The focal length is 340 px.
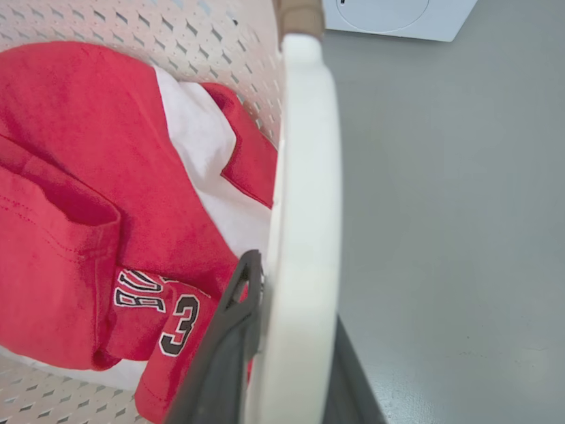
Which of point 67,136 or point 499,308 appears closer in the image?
point 67,136

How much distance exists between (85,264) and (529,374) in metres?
0.475

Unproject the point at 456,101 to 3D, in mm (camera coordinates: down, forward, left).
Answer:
(-144, 439, -226)

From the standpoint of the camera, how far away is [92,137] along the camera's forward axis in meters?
0.173

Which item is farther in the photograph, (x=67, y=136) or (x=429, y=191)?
(x=429, y=191)

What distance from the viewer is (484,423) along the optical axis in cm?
39.5

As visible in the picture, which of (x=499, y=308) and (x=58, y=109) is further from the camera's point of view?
(x=499, y=308)

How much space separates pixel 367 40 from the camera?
0.463 meters

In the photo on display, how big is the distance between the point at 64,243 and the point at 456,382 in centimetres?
43.6

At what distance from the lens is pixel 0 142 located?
6.59 inches

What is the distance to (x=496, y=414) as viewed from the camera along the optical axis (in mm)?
395

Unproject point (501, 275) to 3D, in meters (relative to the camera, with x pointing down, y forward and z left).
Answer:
(0.076, 0.410, -0.260)

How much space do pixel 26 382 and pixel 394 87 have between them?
0.480m

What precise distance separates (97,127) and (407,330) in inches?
15.53

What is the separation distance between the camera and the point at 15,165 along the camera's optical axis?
6.66 inches

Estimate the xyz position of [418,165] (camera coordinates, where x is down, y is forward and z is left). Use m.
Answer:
(-0.060, 0.435, -0.173)

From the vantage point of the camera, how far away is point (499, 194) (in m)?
0.420

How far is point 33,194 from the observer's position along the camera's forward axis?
0.160m

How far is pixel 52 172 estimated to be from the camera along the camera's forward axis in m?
0.170

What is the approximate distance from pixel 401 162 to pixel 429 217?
0.253 ft

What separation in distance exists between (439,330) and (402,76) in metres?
0.328
